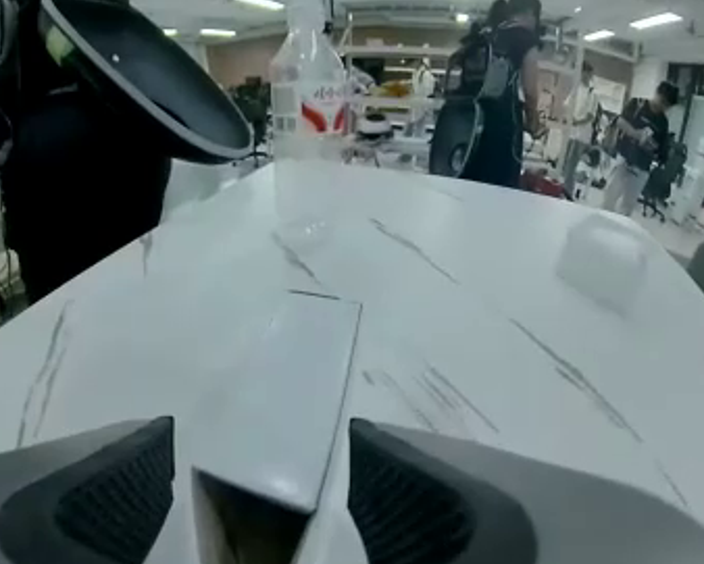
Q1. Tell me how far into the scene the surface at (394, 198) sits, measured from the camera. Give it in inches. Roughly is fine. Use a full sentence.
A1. From where the picture was taken, the surface at (394, 198) is about 18 in away.

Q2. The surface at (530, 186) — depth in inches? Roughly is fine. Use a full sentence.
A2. The estimated depth of the surface at (530, 186) from the camera is 77 in.

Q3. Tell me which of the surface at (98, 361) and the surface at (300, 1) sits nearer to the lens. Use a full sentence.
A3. Of the surface at (98, 361) and the surface at (300, 1), nearest the camera position is the surface at (98, 361).

